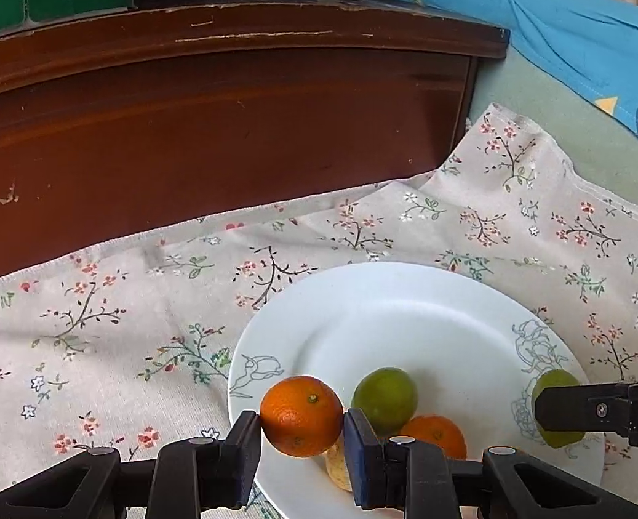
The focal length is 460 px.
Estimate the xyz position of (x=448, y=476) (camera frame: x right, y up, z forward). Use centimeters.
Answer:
(2.7, -4.4, 8.5)

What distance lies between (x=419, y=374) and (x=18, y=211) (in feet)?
0.855

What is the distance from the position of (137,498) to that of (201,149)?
0.248 m

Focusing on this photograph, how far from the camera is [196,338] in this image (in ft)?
0.815

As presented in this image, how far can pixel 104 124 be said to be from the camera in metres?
0.246

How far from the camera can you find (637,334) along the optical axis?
0.291 metres

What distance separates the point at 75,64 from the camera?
0.205 metres

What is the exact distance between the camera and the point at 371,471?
10.5 cm

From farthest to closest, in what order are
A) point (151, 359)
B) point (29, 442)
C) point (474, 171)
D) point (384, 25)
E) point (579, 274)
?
point (474, 171) > point (579, 274) > point (384, 25) > point (151, 359) > point (29, 442)

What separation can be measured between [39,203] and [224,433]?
183mm

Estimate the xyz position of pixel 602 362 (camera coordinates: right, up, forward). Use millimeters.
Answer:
(194, -65, 265)

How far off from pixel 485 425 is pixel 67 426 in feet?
0.703

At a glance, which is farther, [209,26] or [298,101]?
[298,101]

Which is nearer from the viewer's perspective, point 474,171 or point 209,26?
point 209,26

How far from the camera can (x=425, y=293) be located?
288mm

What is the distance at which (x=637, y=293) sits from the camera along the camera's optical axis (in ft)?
0.967

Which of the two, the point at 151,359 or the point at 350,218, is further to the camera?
the point at 350,218

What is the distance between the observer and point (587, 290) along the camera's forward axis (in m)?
0.325

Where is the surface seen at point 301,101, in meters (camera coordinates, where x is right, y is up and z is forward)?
(-0.011, 0.111, 0.308)

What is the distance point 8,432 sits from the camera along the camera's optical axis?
183 mm

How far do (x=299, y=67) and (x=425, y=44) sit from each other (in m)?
0.100

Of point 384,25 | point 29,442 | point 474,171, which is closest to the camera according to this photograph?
point 29,442

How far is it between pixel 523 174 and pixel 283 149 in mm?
207
